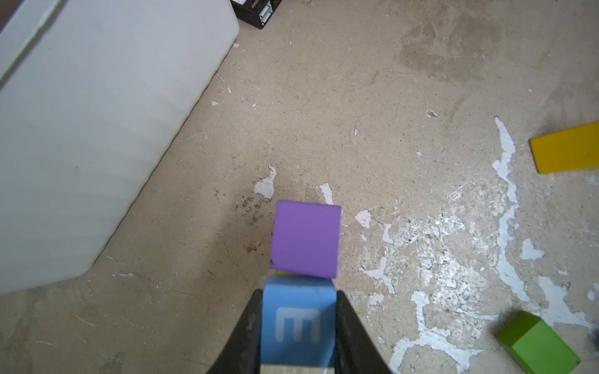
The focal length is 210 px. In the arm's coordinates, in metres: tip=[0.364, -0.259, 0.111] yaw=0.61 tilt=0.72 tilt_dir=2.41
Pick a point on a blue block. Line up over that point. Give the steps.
Blue block: pixel (296, 323)
Where the gripper would land: (296, 306)
Gap right in the image: about 0.003 m
Gap up in the image: about -0.003 m
Image right, in the arm's axes = (cos(yaw), sin(yaw)) = (cos(0.61), sin(0.61)) = (0.820, 0.573)
Image up, in the arm's axes = (-sin(yaw), cos(yaw)) = (-0.573, 0.820)
Move = gap right * image right + gap up * image up = 0.003 * (0.820, 0.573) + (-0.003) * (-0.573, 0.820) = (0.004, -0.001) m
Target = tip + move = (0.364, -0.259) + (0.004, -0.001) = (0.368, -0.260) m
Length of the move = sqrt(0.004^2 + (-0.001)^2) = 0.004 m
Lined up before moving (within 0.02 m)? 0.004 < 0.02, so yes
